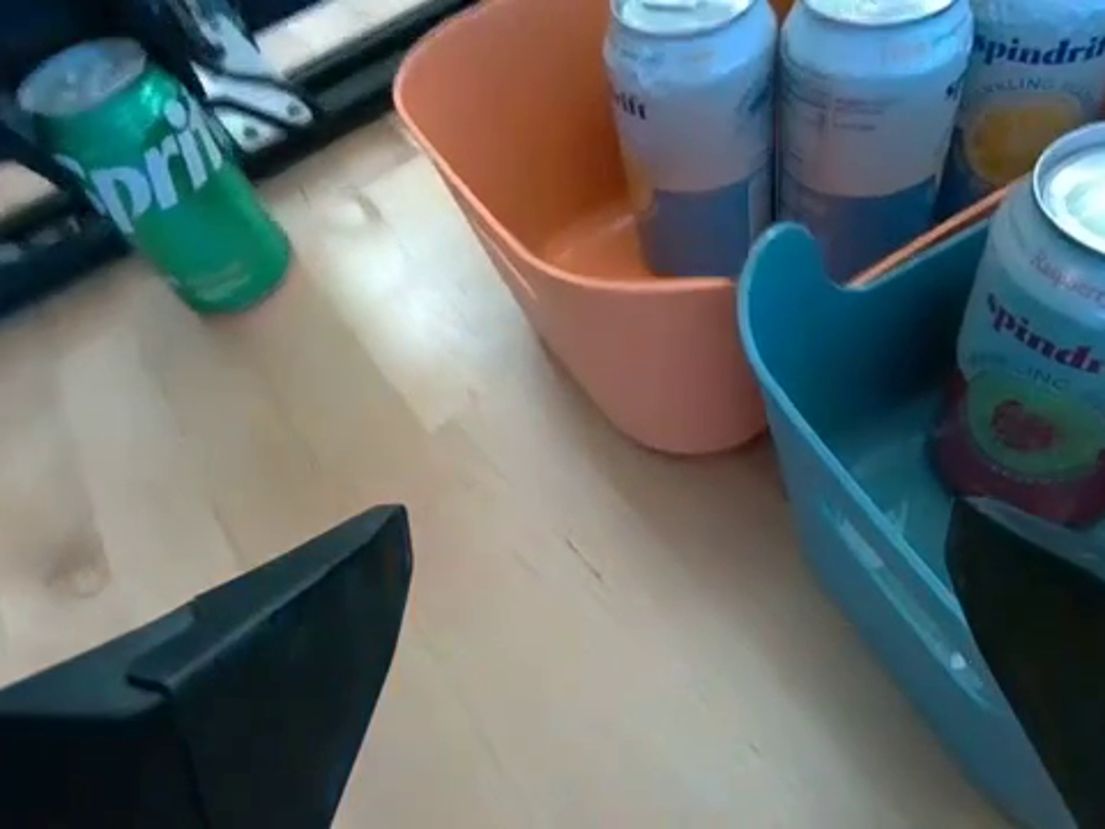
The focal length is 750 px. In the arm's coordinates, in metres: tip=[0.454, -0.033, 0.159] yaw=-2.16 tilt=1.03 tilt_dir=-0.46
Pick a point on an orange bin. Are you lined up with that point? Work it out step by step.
Orange bin: at (498, 88)
Spot straight below the gripper: (757, 782)
Error right in the picture: about -0.072 m
Error up in the picture: about 0.244 m
Picture right, in the arm's axes = (cos(yaw), sin(yaw)) = (cos(-2.16), sin(-2.16)) = (-0.556, -0.831)
Picture up, in the arm's axes = (-sin(yaw), cos(yaw)) = (0.831, -0.556)
Move = error right * picture right + error up * picture up = -0.072 * (-0.556, -0.831) + 0.244 * (0.831, -0.556) = (0.243, -0.076) m
New position = tip + move = (0.454, -0.033) + (0.243, -0.076) = (0.697, -0.109) m
Length of the move = sqrt(0.243^2 + (-0.076)^2) = 0.255 m
Lined up (within 0.02 m)? 0.255 >= 0.02, so no
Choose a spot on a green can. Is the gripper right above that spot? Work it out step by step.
Green can: at (130, 134)
Spot straight below the gripper: (757, 782)
Error right in the picture: about -0.230 m
Error up in the picture: about 0.236 m
Picture right, in the arm's axes = (cos(yaw), sin(yaw)) = (cos(-2.16), sin(-2.16)) = (-0.556, -0.831)
Picture up, in the arm's axes = (-sin(yaw), cos(yaw)) = (0.831, -0.556)
Move = error right * picture right + error up * picture up = -0.230 * (-0.556, -0.831) + 0.236 * (0.831, -0.556) = (0.324, 0.060) m
New position = tip + move = (0.454, -0.033) + (0.324, 0.060) = (0.778, 0.027) m
Length of the move = sqrt(0.324^2 + 0.060^2) = 0.330 m
Lined up (within 0.02 m)? 0.330 >= 0.02, so no
